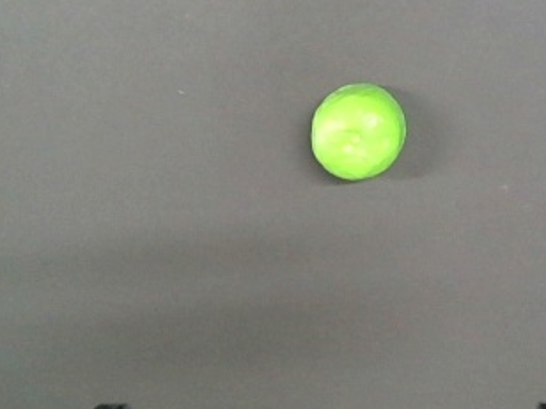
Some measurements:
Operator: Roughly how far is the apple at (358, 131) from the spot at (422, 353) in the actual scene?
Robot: approximately 0.237 m
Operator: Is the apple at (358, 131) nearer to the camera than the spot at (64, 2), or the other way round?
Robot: the apple at (358, 131)
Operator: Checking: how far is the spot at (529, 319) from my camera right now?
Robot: approximately 0.600 m
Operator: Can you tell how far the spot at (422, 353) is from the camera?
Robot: approximately 0.625 m
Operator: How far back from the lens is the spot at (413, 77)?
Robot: approximately 0.565 m
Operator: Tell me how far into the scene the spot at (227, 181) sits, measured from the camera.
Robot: approximately 0.615 m
